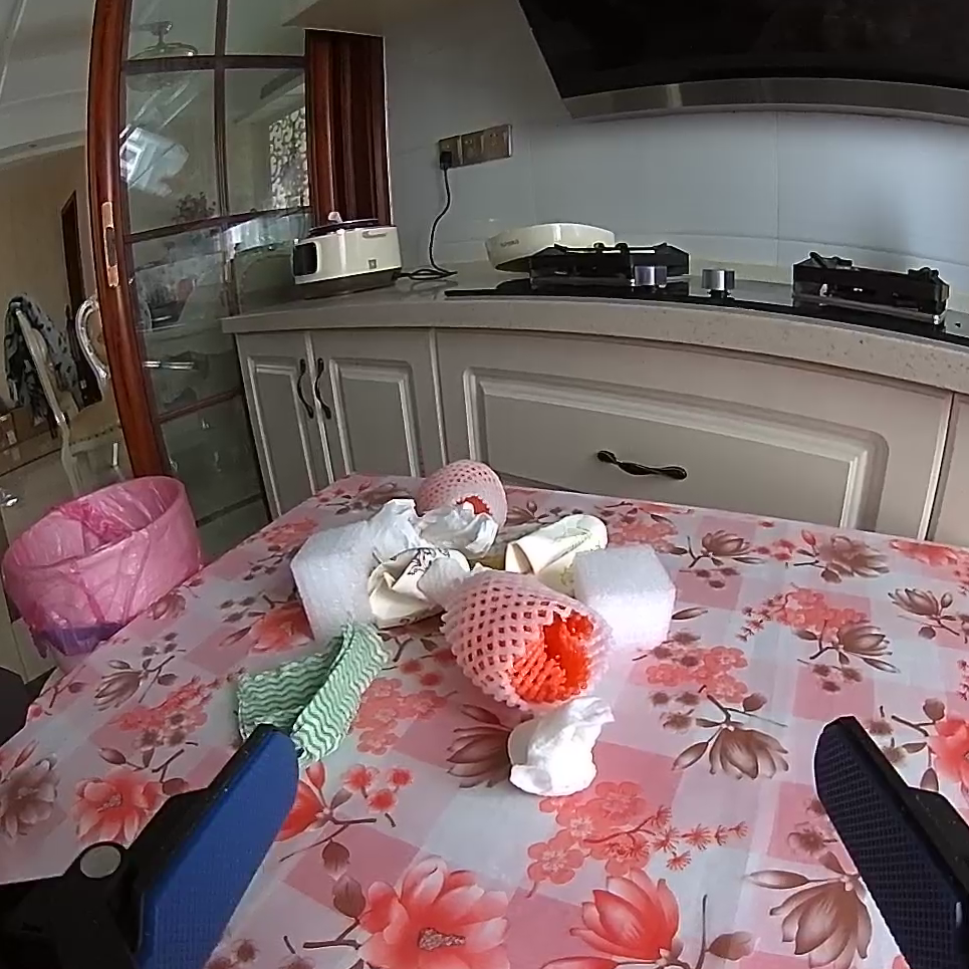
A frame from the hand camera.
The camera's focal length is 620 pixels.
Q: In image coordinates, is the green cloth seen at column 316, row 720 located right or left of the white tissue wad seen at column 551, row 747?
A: left
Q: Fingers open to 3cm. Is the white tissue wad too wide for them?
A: Yes
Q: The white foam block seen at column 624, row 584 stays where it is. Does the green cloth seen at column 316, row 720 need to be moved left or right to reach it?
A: right
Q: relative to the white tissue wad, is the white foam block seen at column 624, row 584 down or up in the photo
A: up
